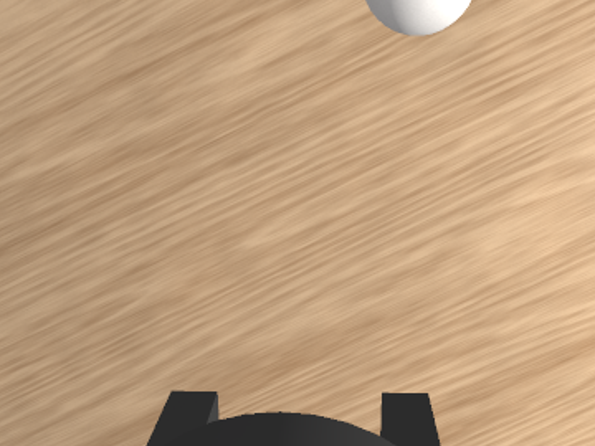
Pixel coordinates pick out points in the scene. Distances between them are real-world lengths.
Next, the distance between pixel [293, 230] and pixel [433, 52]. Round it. That's roughly 11 centimeters.
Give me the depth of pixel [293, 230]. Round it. That's 33 centimeters.
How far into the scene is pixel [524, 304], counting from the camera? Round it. Around 34 centimeters.
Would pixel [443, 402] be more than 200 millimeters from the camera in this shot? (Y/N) Y.
